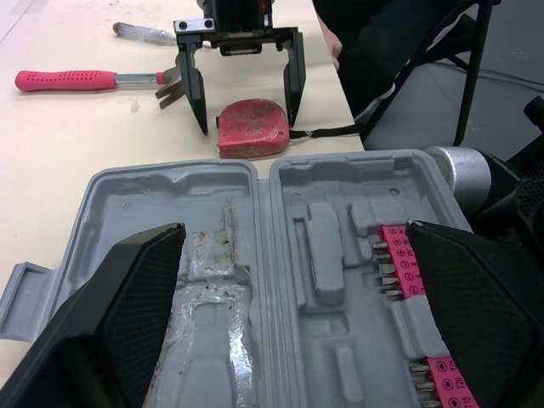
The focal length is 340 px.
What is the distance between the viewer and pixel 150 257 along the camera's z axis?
7.4 cm

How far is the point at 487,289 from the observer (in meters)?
0.065

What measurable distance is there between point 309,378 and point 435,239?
110 millimetres

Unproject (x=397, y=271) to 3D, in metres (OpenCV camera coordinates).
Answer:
(0.073, 0.038, 0.190)

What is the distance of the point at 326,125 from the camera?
0.287 meters

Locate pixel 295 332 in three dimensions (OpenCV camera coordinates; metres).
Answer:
(0.013, 0.066, 0.174)

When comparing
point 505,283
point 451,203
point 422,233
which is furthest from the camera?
point 451,203

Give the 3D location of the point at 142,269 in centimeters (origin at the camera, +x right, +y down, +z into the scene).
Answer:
(-2.7, 1.3, 7.0)

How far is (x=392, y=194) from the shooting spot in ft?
0.741

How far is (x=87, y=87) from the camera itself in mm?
336

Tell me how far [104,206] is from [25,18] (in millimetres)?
410

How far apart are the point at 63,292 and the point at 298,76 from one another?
0.717 ft

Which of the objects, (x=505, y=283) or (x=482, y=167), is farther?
(x=482, y=167)

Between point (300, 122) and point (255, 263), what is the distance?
0.143 m

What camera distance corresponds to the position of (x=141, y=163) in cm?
27.5

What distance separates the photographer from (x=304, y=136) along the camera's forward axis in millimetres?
279

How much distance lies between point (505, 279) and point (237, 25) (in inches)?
9.29

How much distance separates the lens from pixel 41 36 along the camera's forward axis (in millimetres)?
422

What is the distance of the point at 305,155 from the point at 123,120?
18.4cm

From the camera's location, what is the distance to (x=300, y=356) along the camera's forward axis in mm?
166

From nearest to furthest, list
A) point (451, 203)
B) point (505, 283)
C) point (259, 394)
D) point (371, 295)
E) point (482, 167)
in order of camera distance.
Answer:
point (505, 283) → point (259, 394) → point (371, 295) → point (451, 203) → point (482, 167)

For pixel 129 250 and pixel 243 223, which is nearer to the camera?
pixel 129 250

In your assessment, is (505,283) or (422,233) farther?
(422,233)
